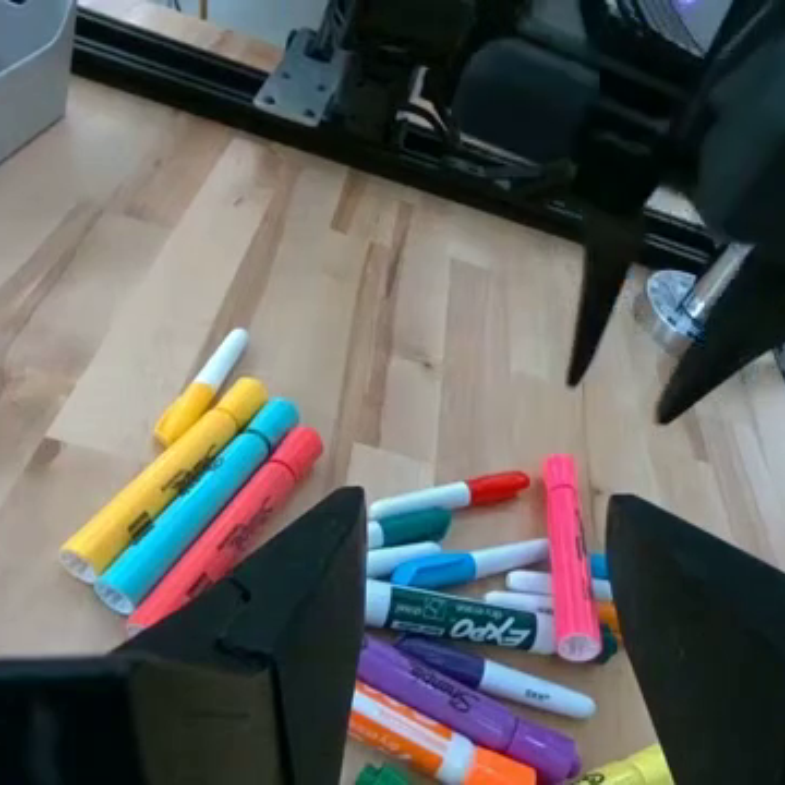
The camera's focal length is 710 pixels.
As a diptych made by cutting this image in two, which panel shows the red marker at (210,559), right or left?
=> left
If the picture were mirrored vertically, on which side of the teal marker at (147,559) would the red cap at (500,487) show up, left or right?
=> right
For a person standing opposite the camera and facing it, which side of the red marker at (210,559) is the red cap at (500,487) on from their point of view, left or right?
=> left
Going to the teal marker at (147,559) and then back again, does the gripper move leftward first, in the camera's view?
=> yes
